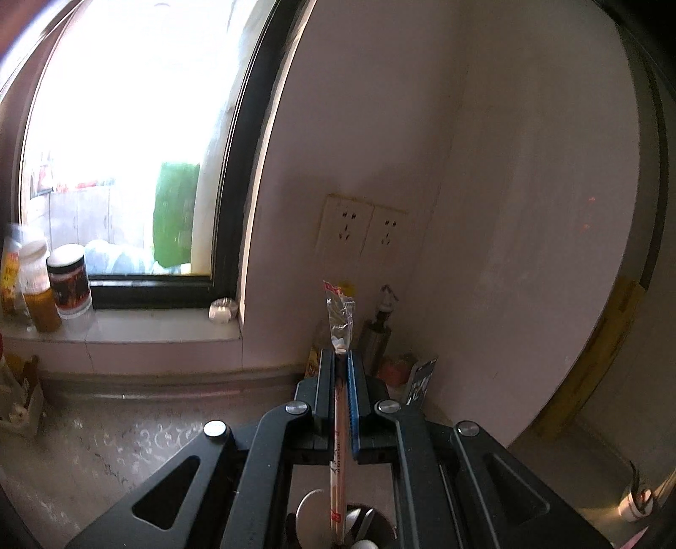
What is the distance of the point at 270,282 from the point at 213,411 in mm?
261

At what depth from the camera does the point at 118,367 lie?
0.324 m

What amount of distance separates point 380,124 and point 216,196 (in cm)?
32.1

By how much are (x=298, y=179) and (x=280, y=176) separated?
2.6 cm

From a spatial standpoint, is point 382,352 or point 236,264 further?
point 382,352

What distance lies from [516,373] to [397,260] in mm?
307

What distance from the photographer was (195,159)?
38.7 centimetres

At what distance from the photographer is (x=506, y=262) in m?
0.357

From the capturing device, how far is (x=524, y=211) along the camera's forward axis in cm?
31.9

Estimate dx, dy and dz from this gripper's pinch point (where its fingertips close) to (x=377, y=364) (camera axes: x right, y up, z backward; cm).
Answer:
(8.4, -11.6, -38.0)

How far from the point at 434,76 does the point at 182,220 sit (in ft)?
1.819

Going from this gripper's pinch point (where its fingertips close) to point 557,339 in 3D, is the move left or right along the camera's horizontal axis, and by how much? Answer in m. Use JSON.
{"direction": "right", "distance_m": 0.325}

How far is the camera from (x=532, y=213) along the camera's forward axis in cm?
30.7

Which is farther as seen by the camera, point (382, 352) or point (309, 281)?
point (382, 352)

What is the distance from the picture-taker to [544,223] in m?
0.290

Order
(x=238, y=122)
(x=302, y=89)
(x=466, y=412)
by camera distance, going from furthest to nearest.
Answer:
(x=466, y=412), (x=238, y=122), (x=302, y=89)

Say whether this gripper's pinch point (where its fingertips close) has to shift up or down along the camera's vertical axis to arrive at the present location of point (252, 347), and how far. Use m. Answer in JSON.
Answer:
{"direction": "down", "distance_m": 0.068}

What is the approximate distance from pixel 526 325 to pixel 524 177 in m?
0.236

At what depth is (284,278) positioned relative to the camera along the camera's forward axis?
0.410 m

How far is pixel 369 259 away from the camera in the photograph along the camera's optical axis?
46.6 centimetres

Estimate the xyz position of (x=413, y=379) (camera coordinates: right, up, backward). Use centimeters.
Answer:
(13.0, -15.0, -40.9)

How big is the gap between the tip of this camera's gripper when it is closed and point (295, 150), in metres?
0.300

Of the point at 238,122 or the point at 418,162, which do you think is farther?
the point at 418,162

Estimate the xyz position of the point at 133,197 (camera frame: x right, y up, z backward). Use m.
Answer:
(-0.379, 0.174, -0.356)

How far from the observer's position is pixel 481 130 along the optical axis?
0.360 m

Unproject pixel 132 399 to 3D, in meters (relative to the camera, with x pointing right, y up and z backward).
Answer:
(-0.379, -0.204, -0.341)

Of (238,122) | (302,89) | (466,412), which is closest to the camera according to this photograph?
(302,89)
